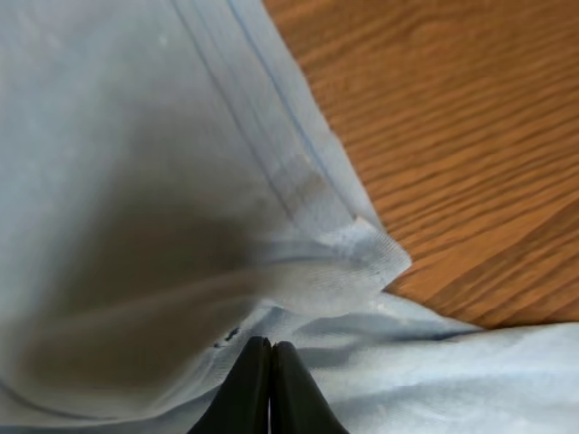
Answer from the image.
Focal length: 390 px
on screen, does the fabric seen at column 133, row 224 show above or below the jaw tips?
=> above
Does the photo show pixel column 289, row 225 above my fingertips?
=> yes
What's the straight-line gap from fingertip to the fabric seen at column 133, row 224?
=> 0.063 m
